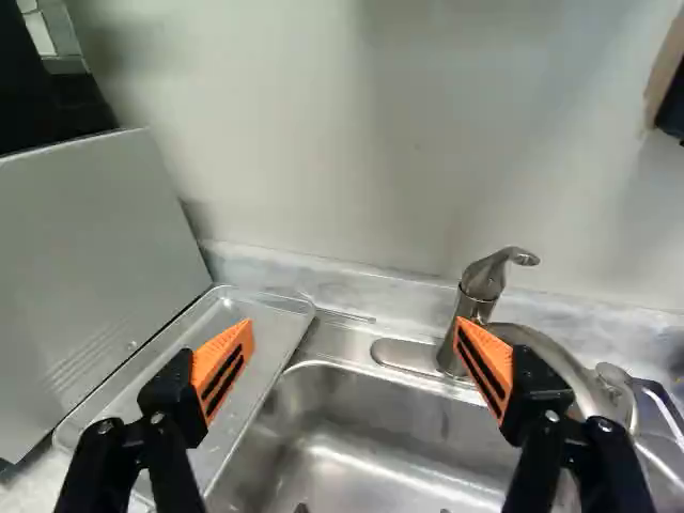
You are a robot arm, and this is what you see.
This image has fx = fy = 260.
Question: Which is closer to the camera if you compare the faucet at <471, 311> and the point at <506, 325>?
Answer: the point at <506, 325>

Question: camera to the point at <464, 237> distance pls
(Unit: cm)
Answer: 39.9 cm

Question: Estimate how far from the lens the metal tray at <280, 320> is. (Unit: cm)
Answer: 49.0 cm

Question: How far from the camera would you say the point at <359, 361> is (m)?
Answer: 0.419 m

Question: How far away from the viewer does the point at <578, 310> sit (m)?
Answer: 0.388 m

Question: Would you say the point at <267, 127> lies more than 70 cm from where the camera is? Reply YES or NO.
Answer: NO

